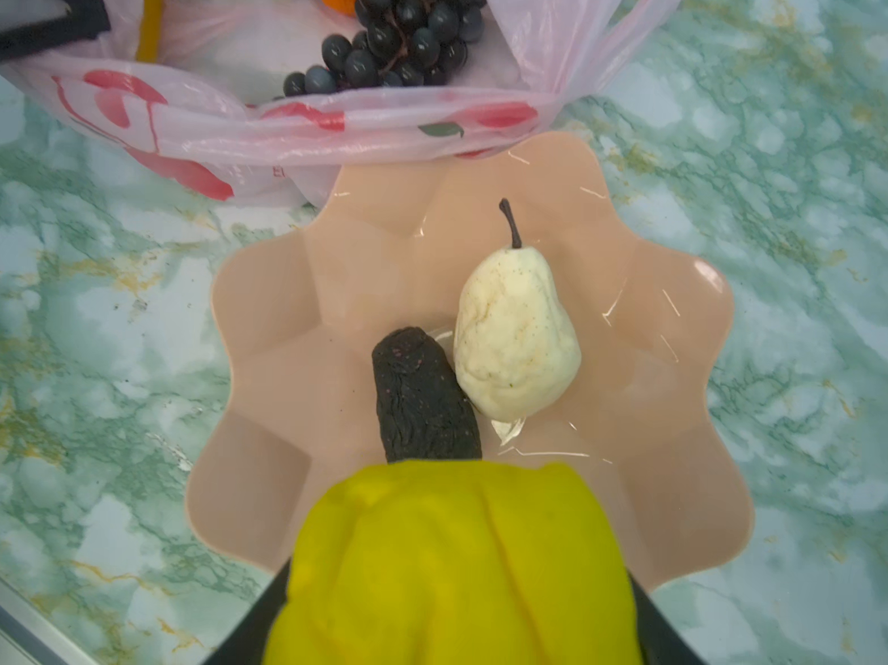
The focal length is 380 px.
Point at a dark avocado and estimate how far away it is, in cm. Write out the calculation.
Location: (423, 404)
Edge pixels: (376, 402), (462, 390)
Apparent size = sqrt((462 - 376)**2 + (402 - 390)**2) = 87 px
True size ~ 4.1 cm
Distance from the camera = focal length * true size / apparent size = 380 * 4.1 / 87 = 17.9 cm
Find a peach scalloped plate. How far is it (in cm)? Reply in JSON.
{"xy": [656, 396], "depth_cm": 19.8}
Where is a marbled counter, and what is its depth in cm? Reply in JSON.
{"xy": [50, 339], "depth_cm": 23.6}
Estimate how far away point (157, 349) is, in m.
0.23
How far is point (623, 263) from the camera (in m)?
0.20
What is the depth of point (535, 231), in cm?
21.5
